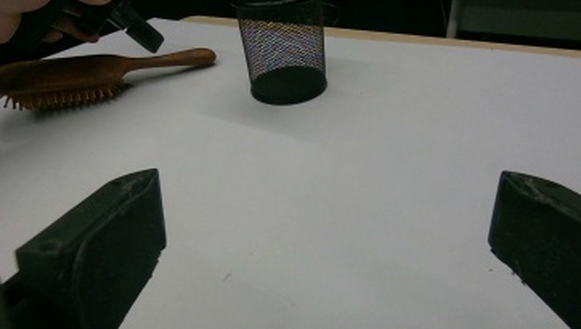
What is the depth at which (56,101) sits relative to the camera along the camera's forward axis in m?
0.384

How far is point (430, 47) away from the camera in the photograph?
426mm

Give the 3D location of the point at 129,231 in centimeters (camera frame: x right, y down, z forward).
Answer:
(-3.2, 1.4, 7.0)

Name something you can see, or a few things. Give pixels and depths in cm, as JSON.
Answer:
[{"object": "wooden hairbrush", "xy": [76, 73], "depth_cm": 38.1}]

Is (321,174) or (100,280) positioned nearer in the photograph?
(100,280)

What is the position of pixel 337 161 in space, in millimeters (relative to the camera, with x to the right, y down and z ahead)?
(37, -3, 269)

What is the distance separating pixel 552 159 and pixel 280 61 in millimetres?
230

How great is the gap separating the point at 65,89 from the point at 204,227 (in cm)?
26.6

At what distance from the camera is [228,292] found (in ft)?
0.623

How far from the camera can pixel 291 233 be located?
0.218 meters

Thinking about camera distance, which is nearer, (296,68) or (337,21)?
(296,68)

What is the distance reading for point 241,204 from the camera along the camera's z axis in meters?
0.243

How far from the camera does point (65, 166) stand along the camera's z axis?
0.993 ft

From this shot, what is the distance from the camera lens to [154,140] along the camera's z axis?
1.052ft

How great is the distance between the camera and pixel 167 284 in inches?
7.81

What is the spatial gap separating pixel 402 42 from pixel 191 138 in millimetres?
302

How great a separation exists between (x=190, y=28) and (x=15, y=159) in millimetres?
373

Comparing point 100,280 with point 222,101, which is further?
point 222,101
